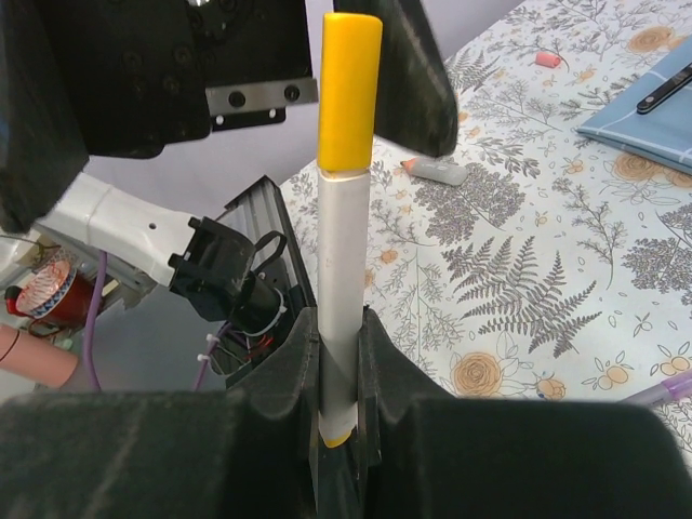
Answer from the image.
Measured from the camera, the farther of the white pen at (x=342, y=260) and pixel (x=275, y=167) is pixel (x=275, y=167).
Measured from the camera, the farther of pixel (x=77, y=32) and pixel (x=13, y=309) is pixel (x=13, y=309).
Measured from the camera, the farther of pixel (x=603, y=253) and pixel (x=616, y=369) is pixel (x=603, y=253).
Measured from the camera, the farther of pixel (x=347, y=478) and pixel (x=269, y=353) is pixel (x=269, y=353).
